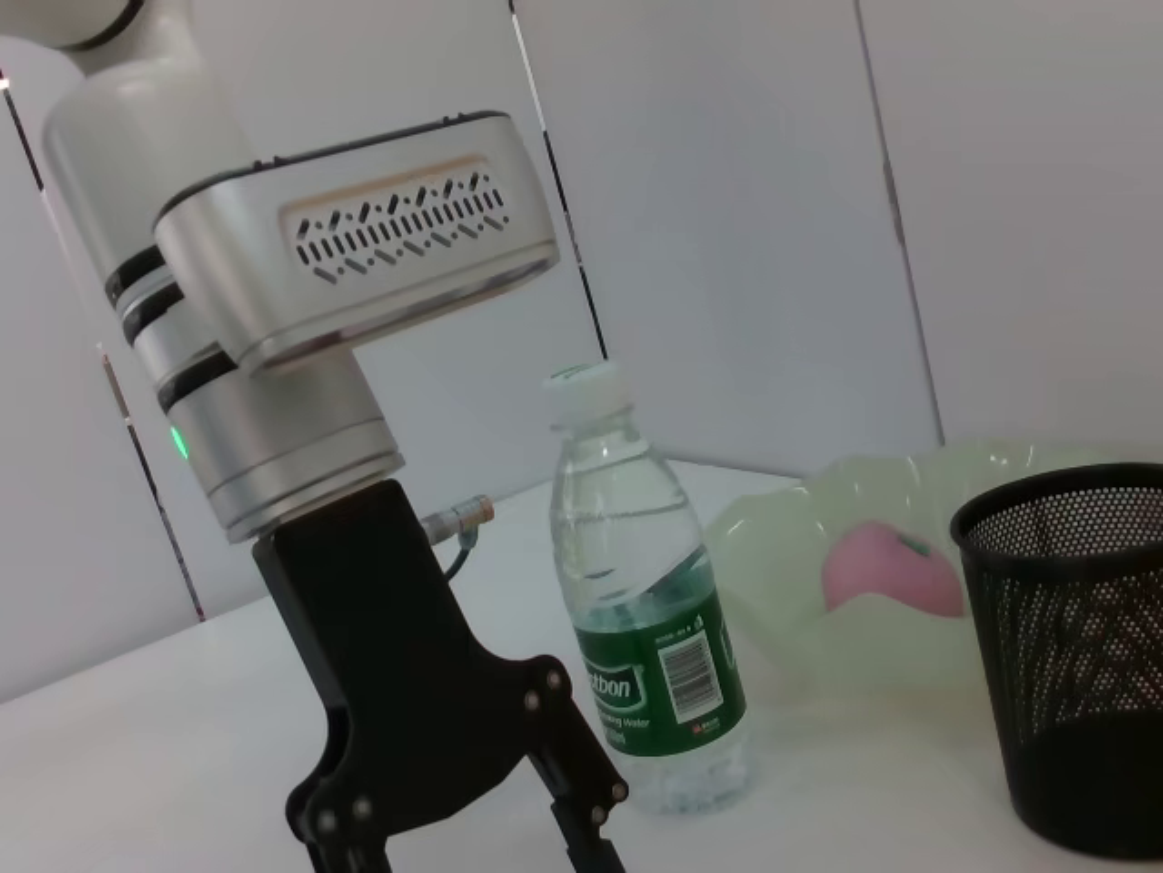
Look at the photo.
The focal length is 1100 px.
If one sentence says the peach is not left of centre and another says the peach is not right of centre, which sentence is wrong, the first or the second? -> the second
To find the peach in the image after spotting the bottle at (644, 637), should I look right or left? -> right
Suppose the picture is rotated 270 degrees clockwise. Is the fruit plate at (800, 530) then in the top or bottom half? -> top
